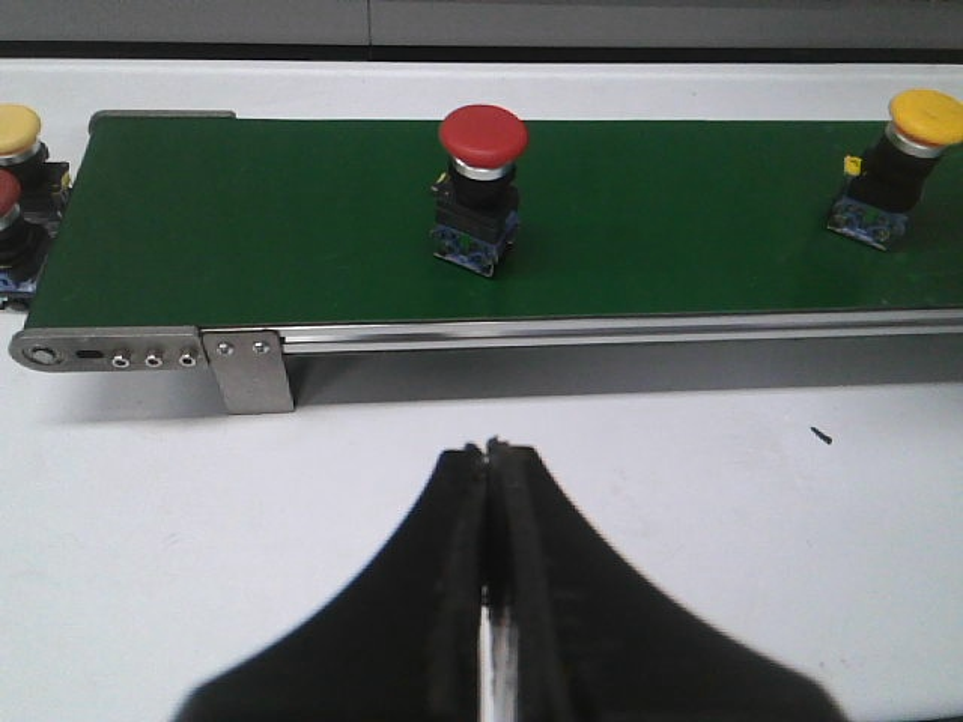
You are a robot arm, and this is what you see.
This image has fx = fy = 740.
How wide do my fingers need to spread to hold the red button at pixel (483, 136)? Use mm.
Close to 39 mm.

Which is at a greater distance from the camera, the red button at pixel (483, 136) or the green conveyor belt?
Looks like the green conveyor belt.

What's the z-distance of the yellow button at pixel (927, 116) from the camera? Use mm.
The yellow button at pixel (927, 116) sits about 362 mm away.

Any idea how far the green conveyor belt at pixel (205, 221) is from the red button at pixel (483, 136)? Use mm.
The distance is about 155 mm.

